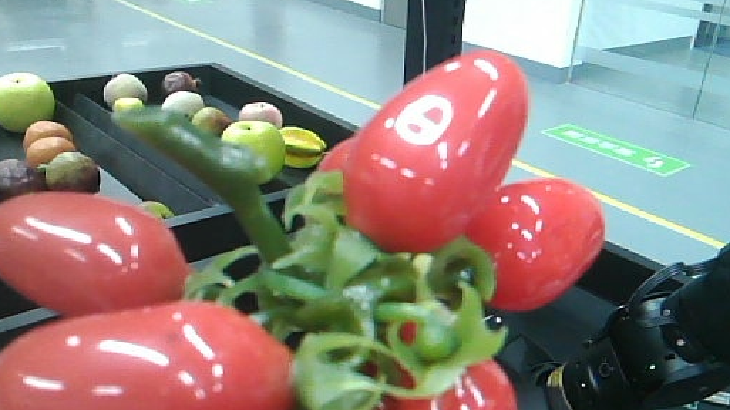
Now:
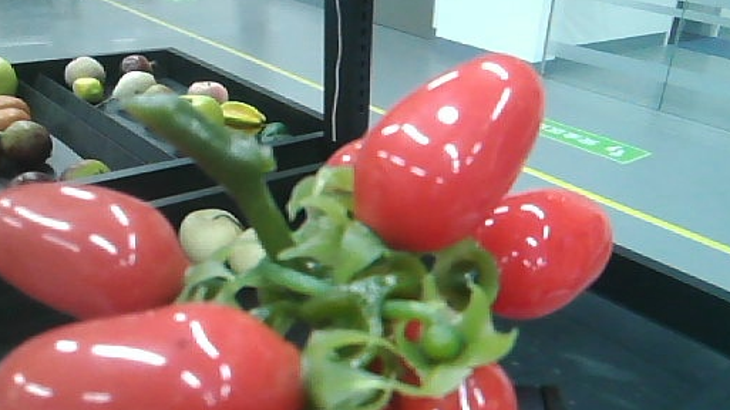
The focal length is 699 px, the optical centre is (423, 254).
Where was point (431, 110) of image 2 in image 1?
moved
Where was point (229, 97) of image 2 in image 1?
[285, 121]
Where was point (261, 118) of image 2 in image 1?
[321, 145]
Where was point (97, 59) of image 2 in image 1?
[137, 76]
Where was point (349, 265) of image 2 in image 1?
moved
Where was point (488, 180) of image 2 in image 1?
moved
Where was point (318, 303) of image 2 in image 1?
moved
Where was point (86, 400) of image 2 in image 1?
moved
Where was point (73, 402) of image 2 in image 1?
moved
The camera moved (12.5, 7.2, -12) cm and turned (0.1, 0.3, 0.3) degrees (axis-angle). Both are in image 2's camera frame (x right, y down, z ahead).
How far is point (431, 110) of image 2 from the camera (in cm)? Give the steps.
Match in image 1: it moved, so can't triangulate
Estimated depth ~ 11.0 cm
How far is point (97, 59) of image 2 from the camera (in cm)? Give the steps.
Match in image 1: (137, 76)
Lens distortion: small
Without the rotation = (137, 76) rotated by (-0.1, -0.3, -0.3) degrees = (132, 78)
Disparity in x = 132 - 97 = 35 px
Pixels from centre = 132 - 423 = -291 px
Depth = (focal length * move right - pixels from centre * move ahead) / disparity = (699 * 12.5 - (-291) * (-12)) / 35 = (8737.5 - 3492) / 35 = 5245.5 / 35 = 149.9 cm
